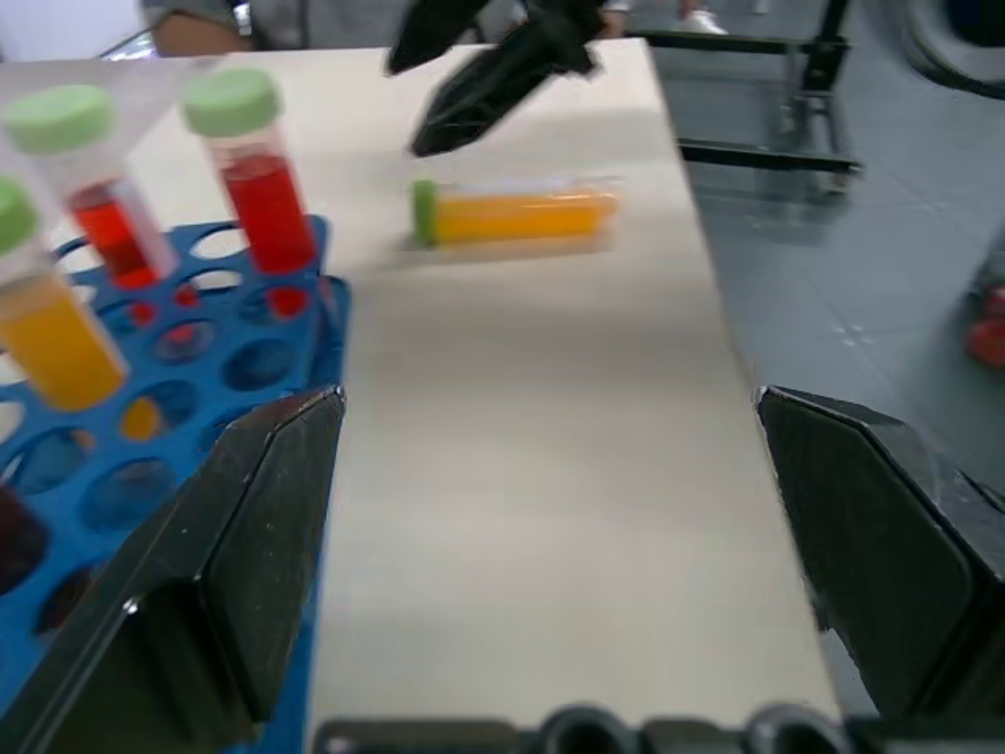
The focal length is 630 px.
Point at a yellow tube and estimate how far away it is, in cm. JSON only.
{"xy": [553, 208], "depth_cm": 33.2}
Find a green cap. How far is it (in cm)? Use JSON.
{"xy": [60, 118], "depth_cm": 21.5}
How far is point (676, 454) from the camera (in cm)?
23.5
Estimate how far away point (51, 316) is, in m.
0.193
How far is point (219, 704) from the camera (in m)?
0.065
